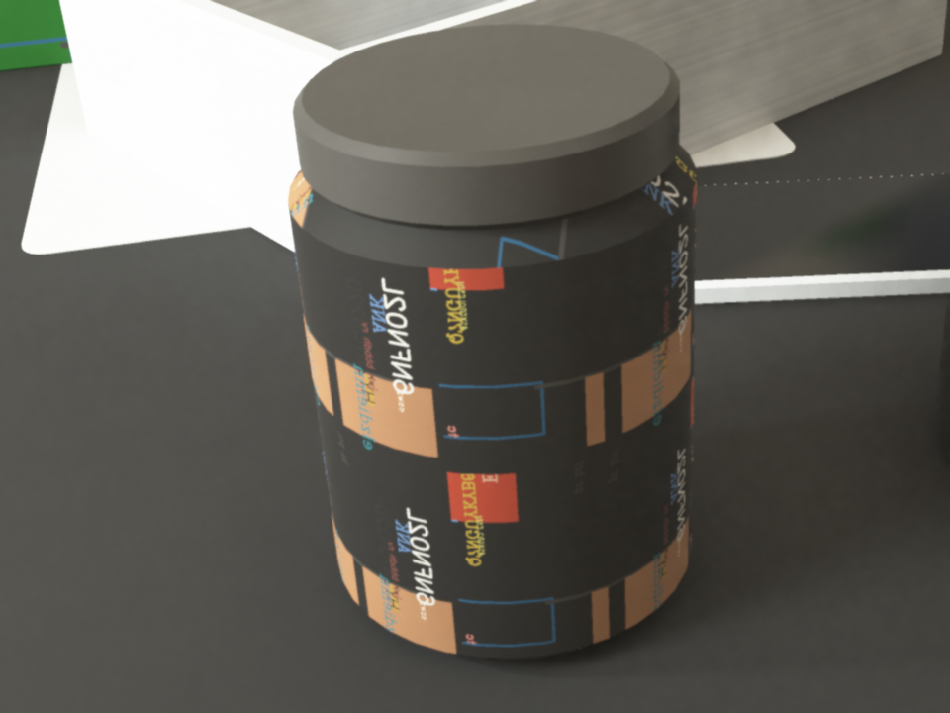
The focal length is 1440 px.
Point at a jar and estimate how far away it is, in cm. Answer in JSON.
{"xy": [501, 331], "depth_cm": 26.0}
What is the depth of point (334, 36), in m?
0.649
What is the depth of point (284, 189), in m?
0.476
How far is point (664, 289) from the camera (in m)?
0.273
